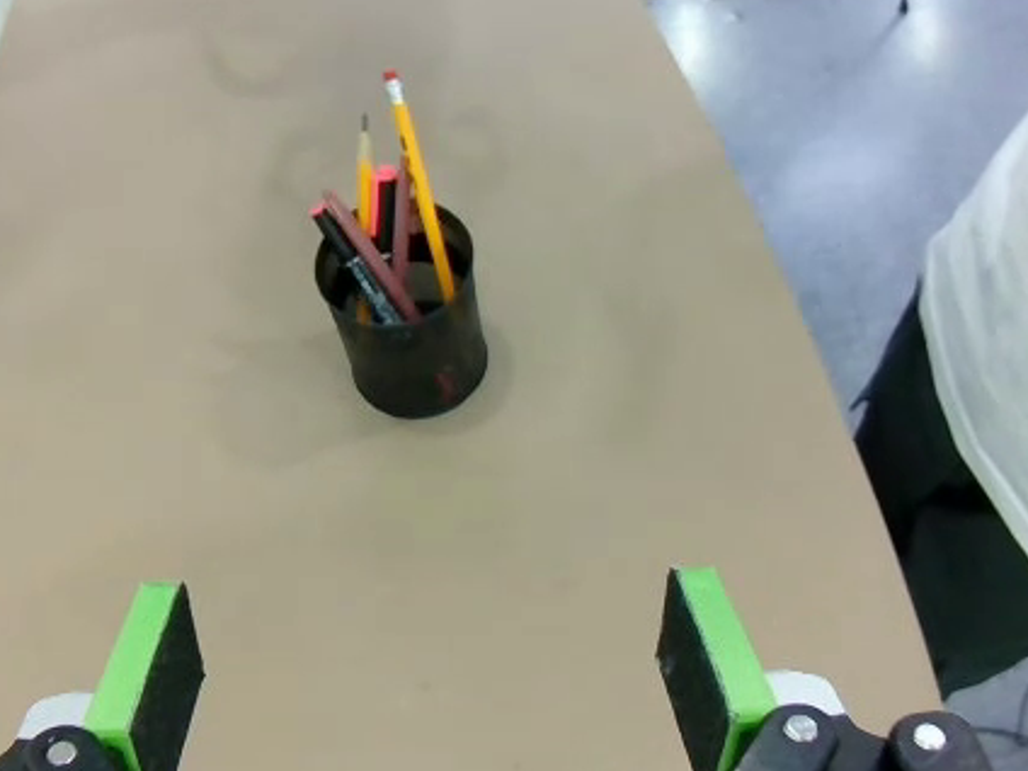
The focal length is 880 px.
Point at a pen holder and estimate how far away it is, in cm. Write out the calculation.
Position in the image: (418, 372)
Endpoints: (342, 341), (476, 301)
Apparent span = sqrt((476 - 342)**2 + (341 - 301)**2) = 140 px
Actual span ~ 7.4 cm
Depth = focal length * actual span / apparent span = 880 * 7.4 / 140 = 46.5 cm
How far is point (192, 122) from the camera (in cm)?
67.0
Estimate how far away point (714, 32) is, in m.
2.013
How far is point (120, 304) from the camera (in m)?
0.583
